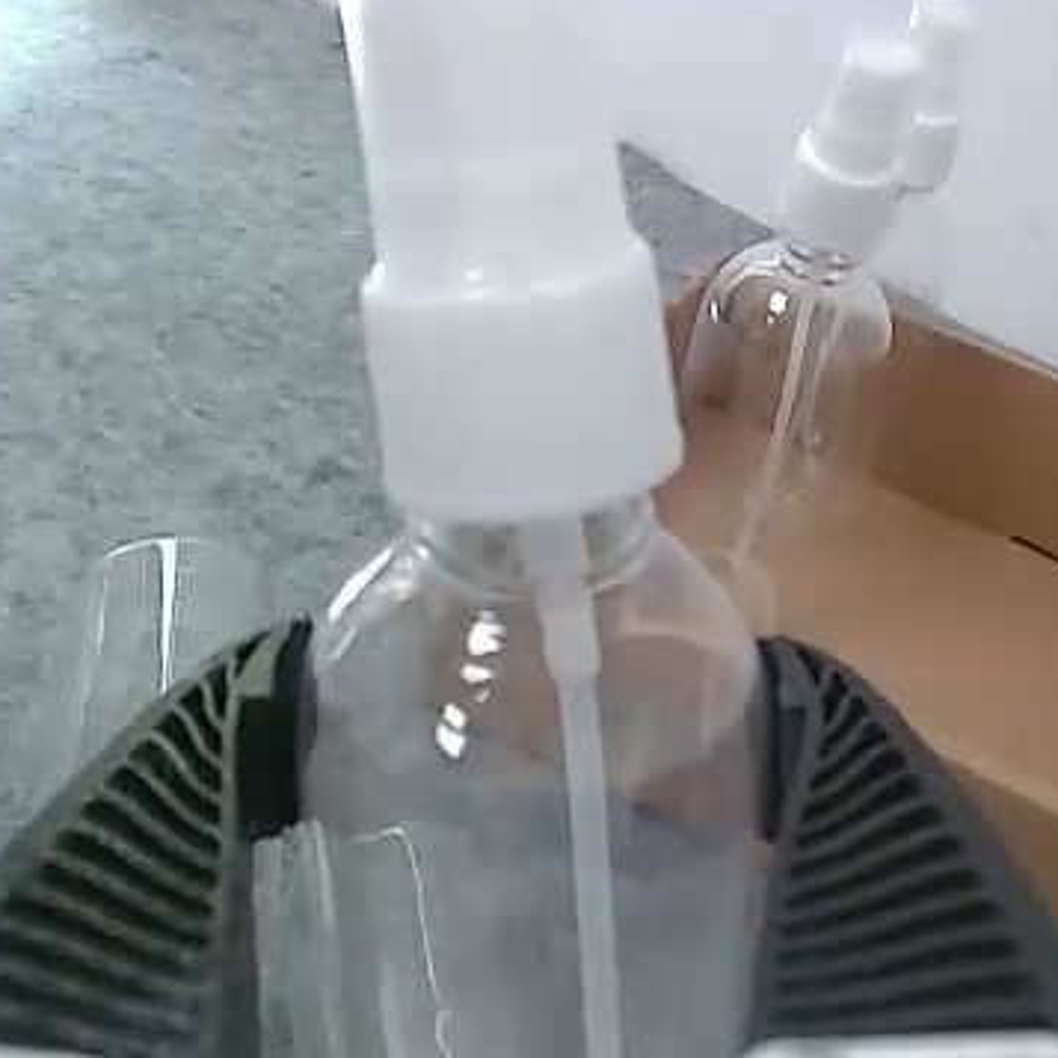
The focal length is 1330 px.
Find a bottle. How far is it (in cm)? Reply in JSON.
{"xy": [789, 336], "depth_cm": 28.8}
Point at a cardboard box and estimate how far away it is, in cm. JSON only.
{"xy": [1041, 573], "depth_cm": 37.6}
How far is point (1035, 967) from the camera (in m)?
0.084
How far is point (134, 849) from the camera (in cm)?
9.4
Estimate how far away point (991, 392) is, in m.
0.369
